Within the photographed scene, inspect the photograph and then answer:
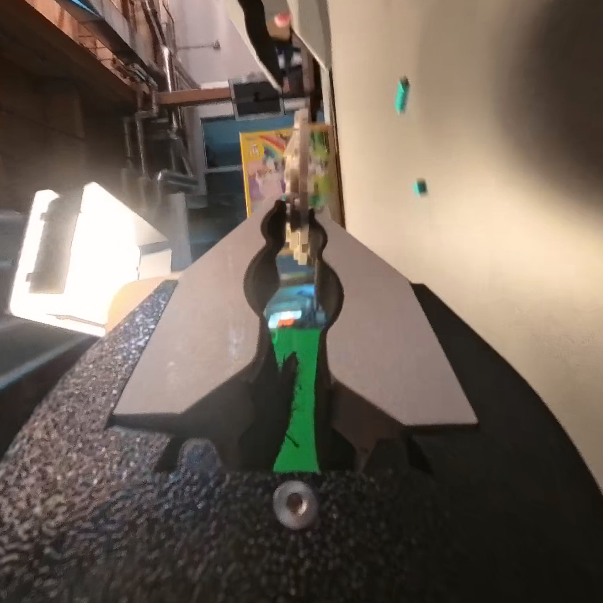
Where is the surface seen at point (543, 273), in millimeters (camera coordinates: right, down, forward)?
(66, -9, 102)

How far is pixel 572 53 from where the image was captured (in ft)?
0.26

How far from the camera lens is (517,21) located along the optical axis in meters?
0.09

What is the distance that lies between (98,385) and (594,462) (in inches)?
4.44

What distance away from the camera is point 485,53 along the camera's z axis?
0.11 metres

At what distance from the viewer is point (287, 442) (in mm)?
220

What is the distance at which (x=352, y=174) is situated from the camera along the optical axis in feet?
1.31

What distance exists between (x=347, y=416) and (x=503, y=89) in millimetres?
105

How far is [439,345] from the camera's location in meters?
0.08

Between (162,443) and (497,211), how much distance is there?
4.57 inches

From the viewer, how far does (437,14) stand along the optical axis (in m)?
0.14

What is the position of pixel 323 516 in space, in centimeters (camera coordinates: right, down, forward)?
(0.3, 2.8, 5.4)

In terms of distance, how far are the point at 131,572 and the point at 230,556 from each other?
1.2cm

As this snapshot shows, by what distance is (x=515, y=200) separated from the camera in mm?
108

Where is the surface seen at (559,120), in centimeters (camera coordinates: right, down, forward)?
(6.2, -4.4, 8.5)

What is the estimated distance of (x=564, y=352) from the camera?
3.93 inches
